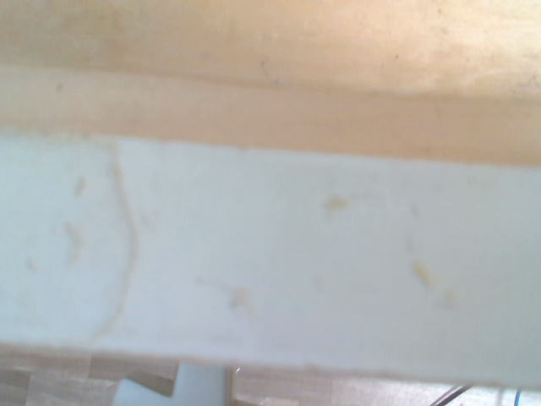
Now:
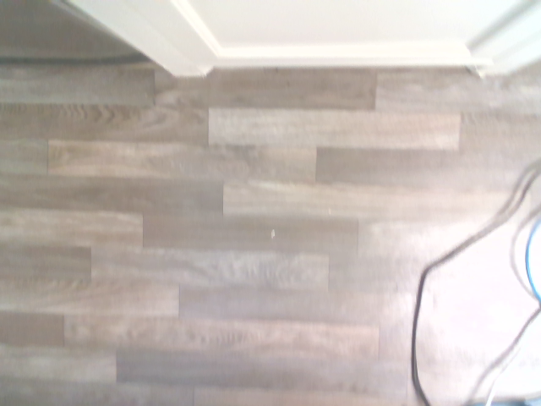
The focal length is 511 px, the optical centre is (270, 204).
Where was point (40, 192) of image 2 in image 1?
out of view
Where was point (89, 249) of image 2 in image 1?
[29, 372]
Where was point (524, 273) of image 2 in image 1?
out of view
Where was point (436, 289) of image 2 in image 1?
out of view
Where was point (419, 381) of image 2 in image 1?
out of view
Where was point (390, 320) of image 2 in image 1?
out of view
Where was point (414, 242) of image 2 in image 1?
[394, 391]
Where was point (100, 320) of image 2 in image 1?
out of view
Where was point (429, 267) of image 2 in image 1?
out of view
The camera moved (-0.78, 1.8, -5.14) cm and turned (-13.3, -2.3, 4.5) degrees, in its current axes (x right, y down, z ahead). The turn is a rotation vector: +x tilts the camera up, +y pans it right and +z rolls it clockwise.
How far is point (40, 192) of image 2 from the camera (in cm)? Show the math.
In image 1: out of view, so can't triangulate
Depth: about 95.2 cm
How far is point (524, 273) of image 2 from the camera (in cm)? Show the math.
In image 1: out of view, so can't triangulate
Depth: about 90.2 cm
